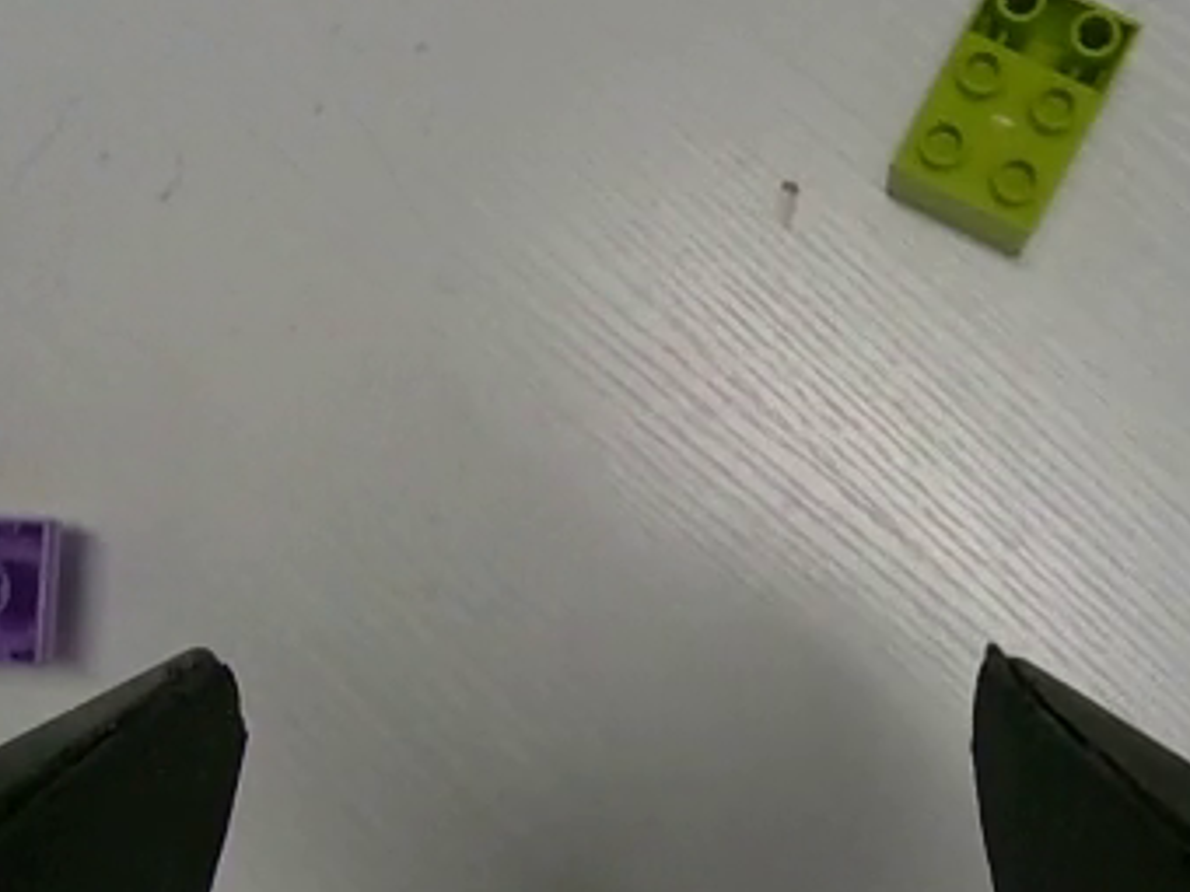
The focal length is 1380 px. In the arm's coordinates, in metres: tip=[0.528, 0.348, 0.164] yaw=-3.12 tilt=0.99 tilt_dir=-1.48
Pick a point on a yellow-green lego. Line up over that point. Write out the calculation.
Yellow-green lego: pixel (1006, 113)
Spot straight below the gripper: (705, 677)
Error right in the picture ≈ 0.062 m
Error up in the picture ≈ 0.111 m
Picture right, in the arm's axes = (cos(yaw), sin(yaw)) = (cos(-3.12), sin(-3.12)) = (-1.000, -0.022)
Picture up, in the arm's axes = (-sin(yaw), cos(yaw)) = (0.022, -1.000)
Move = error right × picture right + error up × picture up = 0.062 × (-1.000, -0.022) + 0.111 × (0.022, -1.000) = (-0.060, -0.112) m
Goal = tip + move = (0.528, 0.348) + (-0.060, -0.112) = (0.468, 0.236) m
Distance to move = √((-0.060)² + (-0.112)²) = 0.127 m
Lined up before moving (within 0.02 m)? 0.127 ≥ 0.02, so no
